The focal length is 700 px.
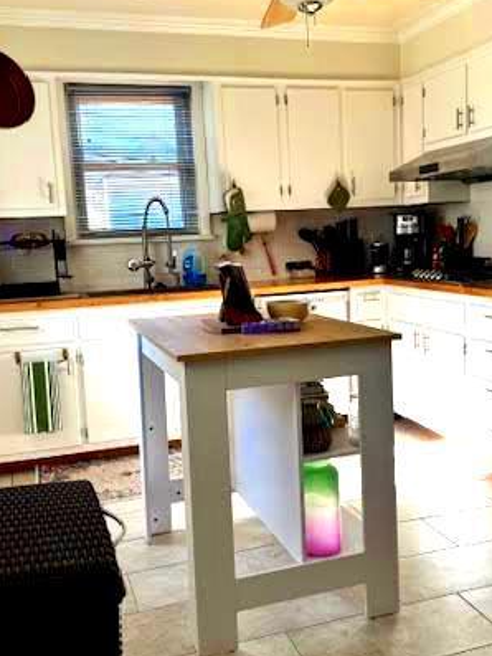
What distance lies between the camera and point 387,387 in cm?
216

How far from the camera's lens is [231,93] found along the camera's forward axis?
4.47 m

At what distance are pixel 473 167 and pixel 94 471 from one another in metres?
2.68

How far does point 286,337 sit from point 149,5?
114 inches

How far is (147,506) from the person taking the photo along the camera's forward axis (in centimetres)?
302

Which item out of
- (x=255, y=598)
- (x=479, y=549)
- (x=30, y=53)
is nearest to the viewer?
(x=255, y=598)

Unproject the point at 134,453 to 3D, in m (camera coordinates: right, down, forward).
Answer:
(-0.66, 0.75, 4.24)

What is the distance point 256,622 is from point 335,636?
275 millimetres

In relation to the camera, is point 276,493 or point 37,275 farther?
point 37,275

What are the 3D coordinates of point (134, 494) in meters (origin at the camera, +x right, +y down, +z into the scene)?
(-0.55, 0.84, 3.56)

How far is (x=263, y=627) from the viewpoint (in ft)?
7.45

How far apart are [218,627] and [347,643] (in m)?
0.40

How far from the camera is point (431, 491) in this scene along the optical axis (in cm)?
335

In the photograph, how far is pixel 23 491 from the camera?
4.57ft

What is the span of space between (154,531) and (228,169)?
2.41 metres

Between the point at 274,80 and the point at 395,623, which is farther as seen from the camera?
the point at 274,80

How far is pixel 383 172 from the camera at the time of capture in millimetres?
4814

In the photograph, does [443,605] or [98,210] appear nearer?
[443,605]

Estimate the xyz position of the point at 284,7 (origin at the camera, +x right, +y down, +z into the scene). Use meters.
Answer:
(0.17, -1.41, 3.07)

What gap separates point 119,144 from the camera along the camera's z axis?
4.58 metres

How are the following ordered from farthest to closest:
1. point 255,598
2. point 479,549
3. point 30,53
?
point 30,53 → point 479,549 → point 255,598

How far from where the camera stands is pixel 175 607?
7.97 feet

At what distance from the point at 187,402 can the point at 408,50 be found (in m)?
3.70
